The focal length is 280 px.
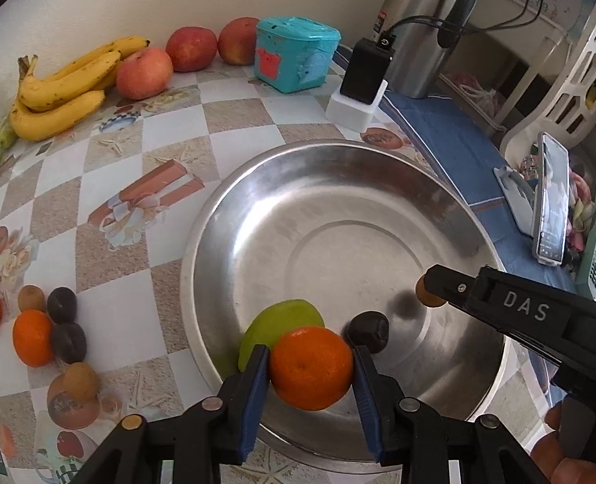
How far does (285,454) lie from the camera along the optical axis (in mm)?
104

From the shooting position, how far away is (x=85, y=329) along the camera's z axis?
14.4 cm

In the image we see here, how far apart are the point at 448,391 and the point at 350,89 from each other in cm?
29.5

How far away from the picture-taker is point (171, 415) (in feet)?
0.425

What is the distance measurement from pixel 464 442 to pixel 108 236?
0.808ft

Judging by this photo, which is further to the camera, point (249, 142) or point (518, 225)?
point (518, 225)

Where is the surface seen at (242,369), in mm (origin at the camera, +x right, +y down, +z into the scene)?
(-30, 66, 131)

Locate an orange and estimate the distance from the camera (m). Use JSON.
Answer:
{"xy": [310, 369], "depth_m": 0.099}

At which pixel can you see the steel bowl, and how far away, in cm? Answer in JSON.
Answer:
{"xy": [257, 215], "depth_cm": 20.0}

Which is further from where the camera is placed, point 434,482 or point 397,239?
point 397,239

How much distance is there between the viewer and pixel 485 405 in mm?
125

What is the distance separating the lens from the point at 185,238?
190 mm

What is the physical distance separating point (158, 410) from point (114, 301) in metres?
0.081

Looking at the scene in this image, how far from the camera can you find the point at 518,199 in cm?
29.8

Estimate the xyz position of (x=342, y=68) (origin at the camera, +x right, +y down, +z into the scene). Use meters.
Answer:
(0.067, -0.283, 0.376)

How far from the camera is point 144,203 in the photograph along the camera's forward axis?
19.9 centimetres

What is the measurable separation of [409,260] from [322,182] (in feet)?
0.315

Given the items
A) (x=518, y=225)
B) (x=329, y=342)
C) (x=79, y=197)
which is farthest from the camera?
(x=518, y=225)

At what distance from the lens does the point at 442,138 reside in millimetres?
323
